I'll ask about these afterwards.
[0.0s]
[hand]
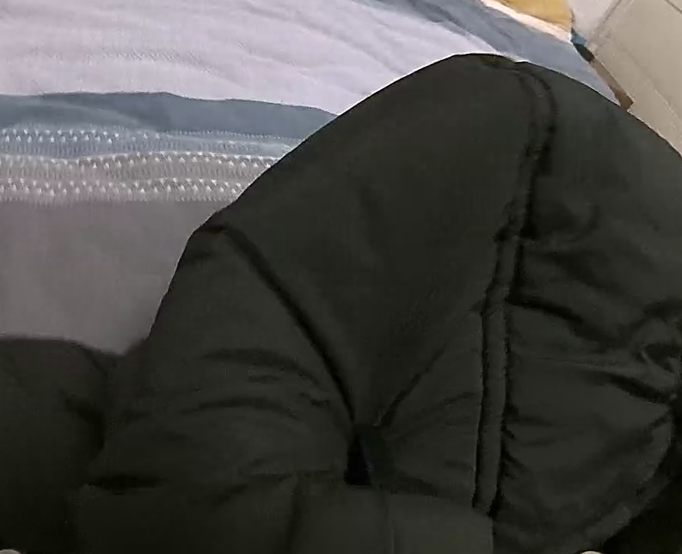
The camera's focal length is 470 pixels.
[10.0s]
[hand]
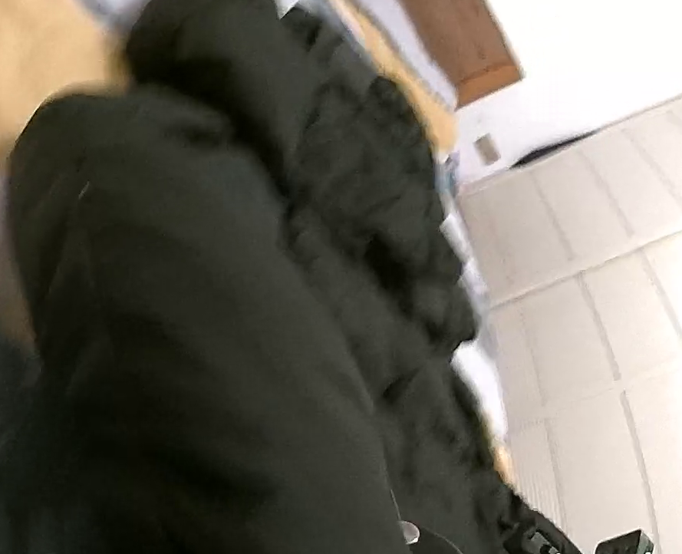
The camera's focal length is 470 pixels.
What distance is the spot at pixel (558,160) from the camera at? Close to 219.5cm.
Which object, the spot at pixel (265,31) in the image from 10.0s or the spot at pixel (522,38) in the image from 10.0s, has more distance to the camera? The spot at pixel (522,38) in the image from 10.0s is further.
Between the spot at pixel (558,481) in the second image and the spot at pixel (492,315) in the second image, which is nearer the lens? The spot at pixel (558,481) in the second image, I think.
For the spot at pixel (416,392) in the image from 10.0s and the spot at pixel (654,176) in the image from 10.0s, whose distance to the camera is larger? The spot at pixel (654,176) in the image from 10.0s, by depth.
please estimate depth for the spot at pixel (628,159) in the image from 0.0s I'd say 16.0cm.
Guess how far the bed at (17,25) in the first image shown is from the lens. It's 30.0cm away.
